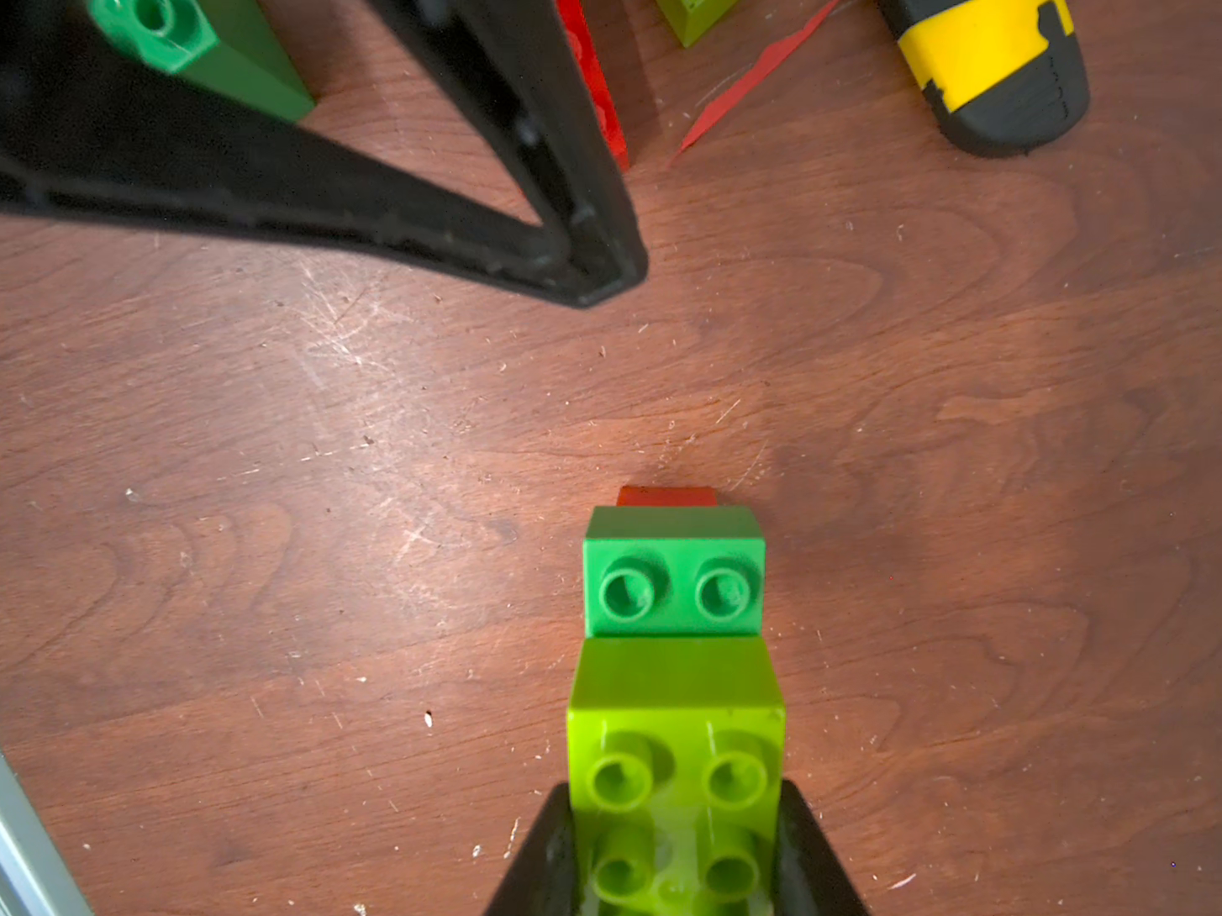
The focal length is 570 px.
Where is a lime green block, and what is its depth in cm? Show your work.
Pixel: (674, 719)
Edges: (575, 822), (775, 822)
Size in pixels = 775 - 575 = 200 px
Real size ~ 3.1 cm
Depth = focal length * real size / size in pixels = 570 * 3.1 / 200 = 8.8 cm
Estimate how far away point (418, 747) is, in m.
0.216
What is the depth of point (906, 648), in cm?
21.2
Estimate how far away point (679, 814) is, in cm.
8.6
